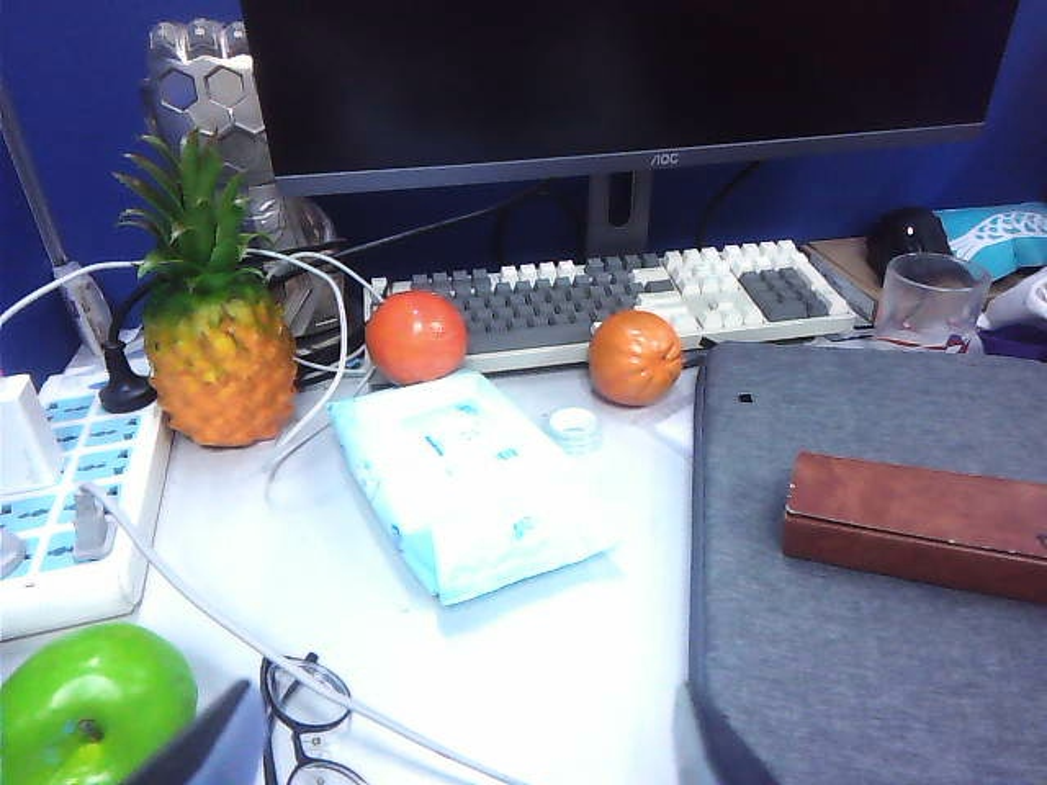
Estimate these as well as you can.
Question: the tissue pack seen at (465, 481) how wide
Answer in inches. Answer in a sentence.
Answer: From the image, the width of the tissue pack seen at (465, 481) is estimated at 5 inches.

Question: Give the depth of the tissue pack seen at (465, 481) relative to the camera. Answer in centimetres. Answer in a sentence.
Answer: The distance between the lens and the tissue pack seen at (465, 481) is 46 centimetres.

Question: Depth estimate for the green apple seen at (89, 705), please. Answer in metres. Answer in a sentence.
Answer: Along the camera's viewing axis, the green apple seen at (89, 705) is 0.31 metres out.

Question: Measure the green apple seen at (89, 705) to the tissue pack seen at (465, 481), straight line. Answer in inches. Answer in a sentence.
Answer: The tissue pack seen at (465, 481) lies at a distance from the green apple seen at (89, 705) of about 9 inches.

